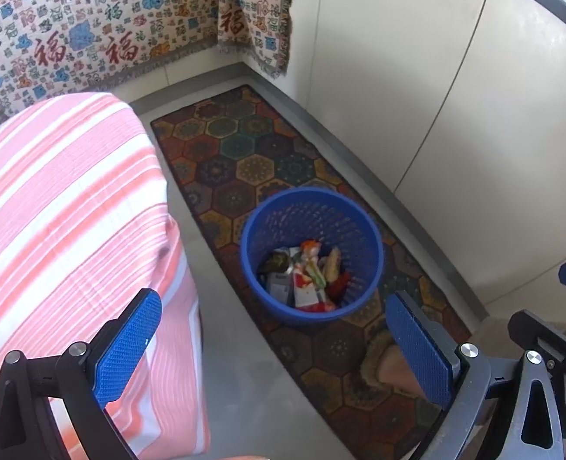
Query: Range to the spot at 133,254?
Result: About 0.209 metres.
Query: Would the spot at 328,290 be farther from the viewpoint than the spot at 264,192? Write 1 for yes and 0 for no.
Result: 0
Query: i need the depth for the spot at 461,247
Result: About 0.543 metres.
